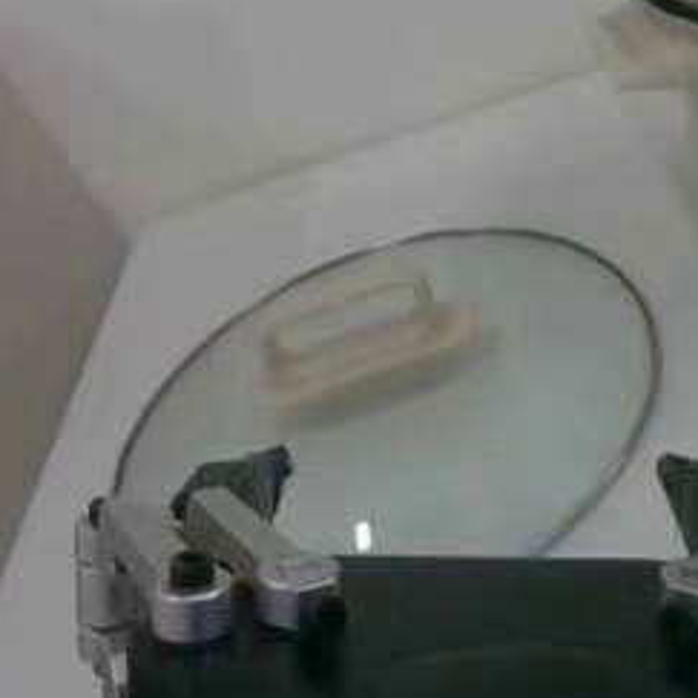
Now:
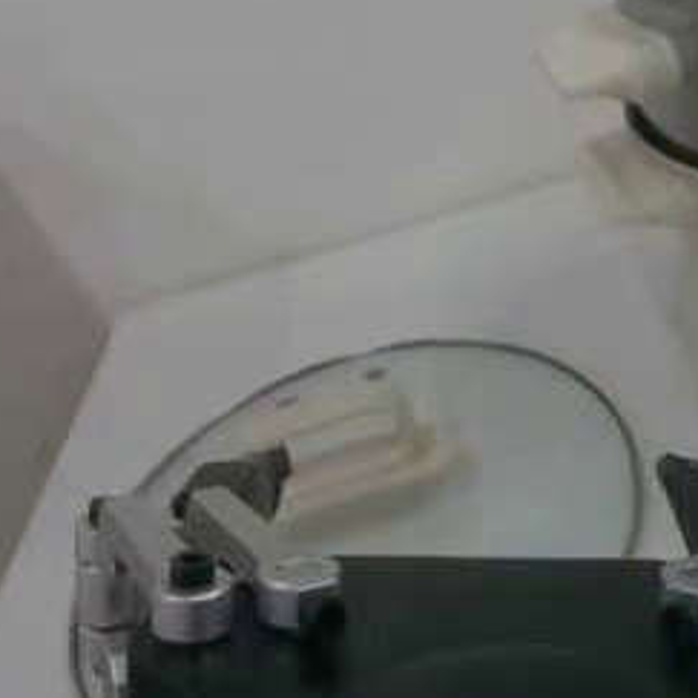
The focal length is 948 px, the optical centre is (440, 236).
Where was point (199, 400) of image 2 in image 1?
[223, 298]
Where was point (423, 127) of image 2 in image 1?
[433, 26]
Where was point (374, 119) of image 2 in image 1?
[384, 19]
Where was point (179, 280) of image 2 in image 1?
[197, 189]
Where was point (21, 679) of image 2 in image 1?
[67, 554]
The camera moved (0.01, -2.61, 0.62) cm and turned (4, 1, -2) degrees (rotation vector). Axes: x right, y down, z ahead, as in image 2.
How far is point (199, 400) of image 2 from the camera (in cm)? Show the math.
In image 1: (223, 298)
Lens distortion: small
Corrected for the turn = (223, 298) rotated by (-4, -1, 2) degrees = (201, 357)
Shift in y = 357 - 400 = -43 px
Pixels from centre = 357 - 236 = 121 px
Depth = (focal length · move down - pixels from centre · move ahead) / shift = (948 · (-2.61) - 121 · 0.62) / (-43) = (-2474.28 - 75.02) / (-43) = -2549.3 / (-43) = 59.3 cm
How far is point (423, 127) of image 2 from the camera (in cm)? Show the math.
In image 1: (433, 26)
Lens distortion: small
Corrected for the turn = (433, 26) rotated by (-4, -1, 2) degrees = (423, 94)
Shift in y = 94 - 127 = -33 px
Pixels from centre = 94 - 236 = -142 px
Depth = (focal length · move down - pixels from centre · move ahead) / shift = (948 · (-2.61) - (-142) · 0.62) / (-33) = (-2474.28 - (-88.04)) / (-33) = -2386.24 / (-33) = 72.3 cm
